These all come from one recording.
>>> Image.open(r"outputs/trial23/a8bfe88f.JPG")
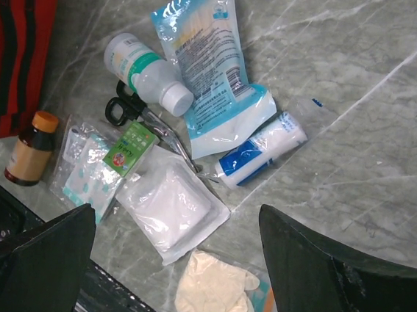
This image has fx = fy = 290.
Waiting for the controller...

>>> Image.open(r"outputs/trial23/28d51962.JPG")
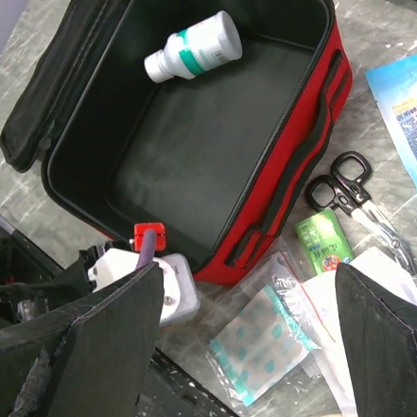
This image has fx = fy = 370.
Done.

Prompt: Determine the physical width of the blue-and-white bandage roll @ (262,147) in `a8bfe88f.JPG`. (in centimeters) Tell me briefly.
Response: My estimate is 2.9 cm.

